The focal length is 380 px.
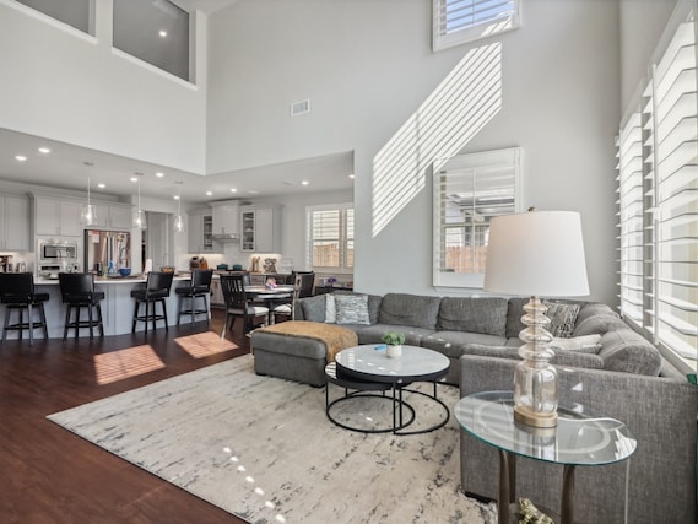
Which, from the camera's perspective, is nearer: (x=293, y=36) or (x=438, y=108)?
(x=438, y=108)

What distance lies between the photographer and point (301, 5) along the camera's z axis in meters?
5.52

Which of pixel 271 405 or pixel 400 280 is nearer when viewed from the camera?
pixel 271 405

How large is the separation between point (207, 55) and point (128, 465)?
21.6 feet

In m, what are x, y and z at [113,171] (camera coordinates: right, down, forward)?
(-3.98, -1.53, 6.30)

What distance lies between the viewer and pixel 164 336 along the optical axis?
5.83m

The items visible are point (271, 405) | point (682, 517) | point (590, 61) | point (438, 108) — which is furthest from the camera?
point (438, 108)

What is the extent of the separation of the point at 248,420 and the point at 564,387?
2181mm

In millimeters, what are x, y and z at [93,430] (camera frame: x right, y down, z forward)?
(-1843, 1212, 2689)

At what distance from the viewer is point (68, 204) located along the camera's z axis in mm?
7705

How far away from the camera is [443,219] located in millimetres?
4549

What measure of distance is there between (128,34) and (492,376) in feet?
28.8

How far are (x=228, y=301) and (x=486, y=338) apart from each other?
11.9ft

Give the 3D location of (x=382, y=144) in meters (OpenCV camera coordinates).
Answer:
(0.43, -1.53, 4.89)

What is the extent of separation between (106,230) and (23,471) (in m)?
7.29

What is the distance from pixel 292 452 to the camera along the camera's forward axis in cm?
242

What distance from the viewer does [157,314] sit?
6.70 metres

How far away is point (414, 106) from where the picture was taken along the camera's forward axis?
4.69 metres

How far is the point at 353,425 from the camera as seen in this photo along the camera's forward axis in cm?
282

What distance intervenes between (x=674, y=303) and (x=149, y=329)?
6776mm

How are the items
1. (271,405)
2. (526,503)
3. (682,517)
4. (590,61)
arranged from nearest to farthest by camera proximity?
(526,503) < (682,517) < (271,405) < (590,61)

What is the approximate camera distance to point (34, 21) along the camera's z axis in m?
4.46

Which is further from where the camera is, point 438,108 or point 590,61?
point 438,108
